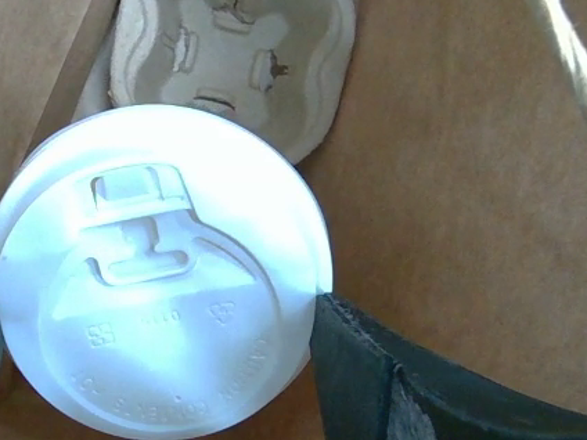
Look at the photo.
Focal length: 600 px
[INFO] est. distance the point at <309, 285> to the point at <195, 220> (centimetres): 3
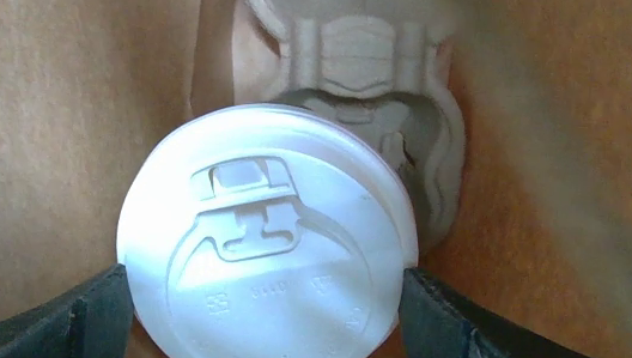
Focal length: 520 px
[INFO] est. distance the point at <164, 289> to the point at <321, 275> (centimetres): 4
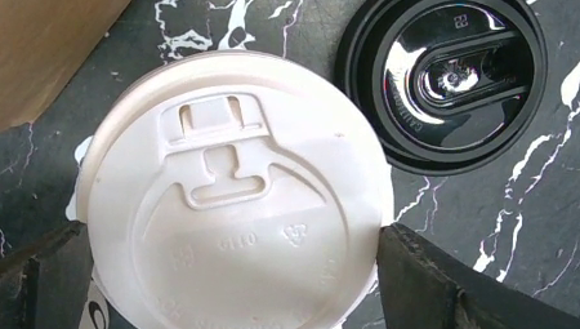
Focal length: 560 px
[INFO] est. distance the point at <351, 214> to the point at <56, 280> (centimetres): 7
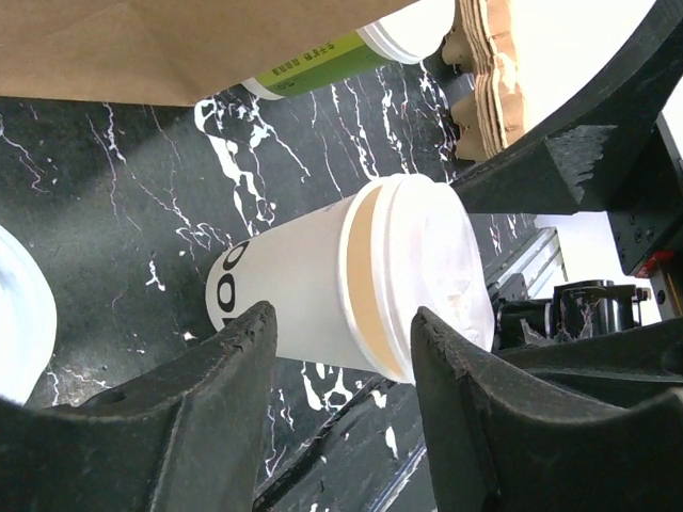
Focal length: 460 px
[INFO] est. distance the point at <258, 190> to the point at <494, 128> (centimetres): 28
